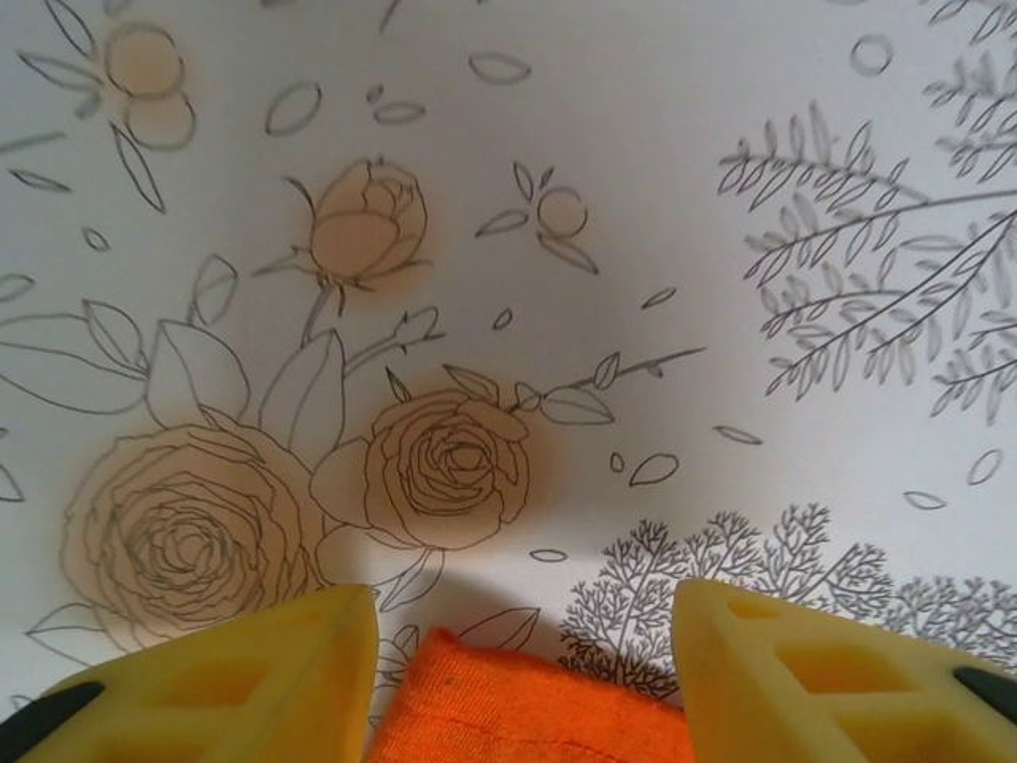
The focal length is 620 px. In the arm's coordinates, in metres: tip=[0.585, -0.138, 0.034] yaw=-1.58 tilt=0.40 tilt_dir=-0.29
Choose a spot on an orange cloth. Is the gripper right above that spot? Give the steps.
Orange cloth: pixel (488, 706)
Going straight down, the gripper lands at: (519, 587)
Error right in the image ≈ -0.005 m
Error up in the image ≈ -0.020 m
Image right, in the arm's axes = (cos(yaw), sin(yaw)) = (cos(-1.58), sin(-1.58)) = (-0.009, -1.000)
Image up, in the arm's axes = (-sin(yaw), cos(yaw)) = (1.000, -0.009)
Move = error right × image right + error up × image up = -0.005 × (-0.009, -1.000) + (-0.020) × (1.000, -0.009) = (-0.020, 0.005) m
Goal = tip + move = (0.585, -0.138) + (-0.020, 0.005) = (0.565, -0.133) m
Distance to move = √((-0.020)² + 0.005²) = 0.021 m
Lined up (within 0.02 m)? 0.021 ≥ 0.02, so no
